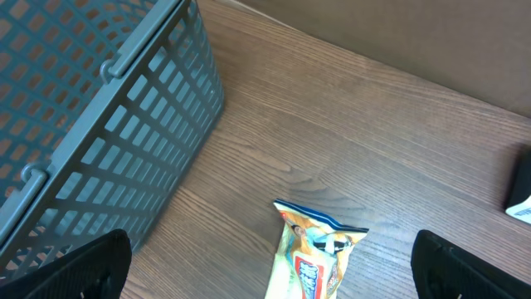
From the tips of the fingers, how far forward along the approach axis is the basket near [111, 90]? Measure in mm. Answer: approx. 148 millimeters
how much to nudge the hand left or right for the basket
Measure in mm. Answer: left: 127 millimeters
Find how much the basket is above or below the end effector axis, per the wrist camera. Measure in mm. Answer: up: 19 millimeters
